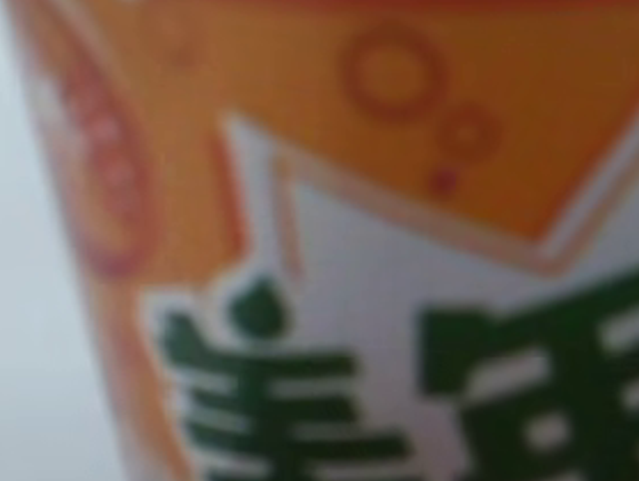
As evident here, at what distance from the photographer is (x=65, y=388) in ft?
0.949

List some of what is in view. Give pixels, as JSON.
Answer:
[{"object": "label", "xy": [505, 344]}]

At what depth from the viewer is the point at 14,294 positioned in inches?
12.83

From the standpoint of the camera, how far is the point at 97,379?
0.958 feet

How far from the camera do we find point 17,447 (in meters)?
0.272

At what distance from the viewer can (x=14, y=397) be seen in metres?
0.289

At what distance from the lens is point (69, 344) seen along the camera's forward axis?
305 millimetres
